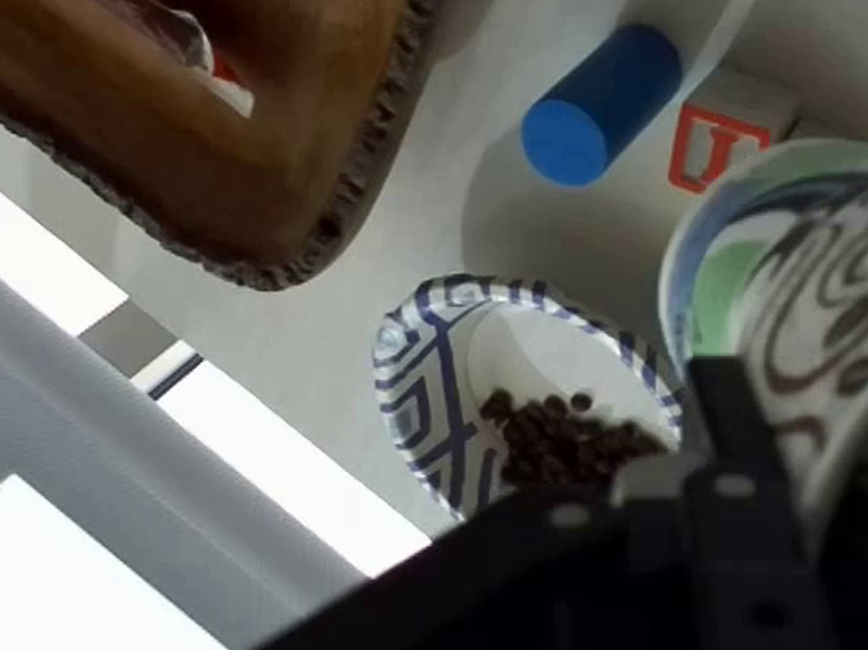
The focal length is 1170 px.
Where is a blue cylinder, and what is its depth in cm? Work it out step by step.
Pixel: (589, 116)
Edges: (570, 73), (634, 137)
Apparent span = √((634 - 570)² + (137 - 73)²) = 91 px
Real span ≈ 2.7 cm
Depth = focal length × real span / apparent span = 1170 × 2.7 / 91 = 34.7 cm
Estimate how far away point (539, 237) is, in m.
0.452
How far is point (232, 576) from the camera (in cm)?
61.3
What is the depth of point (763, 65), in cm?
37.0
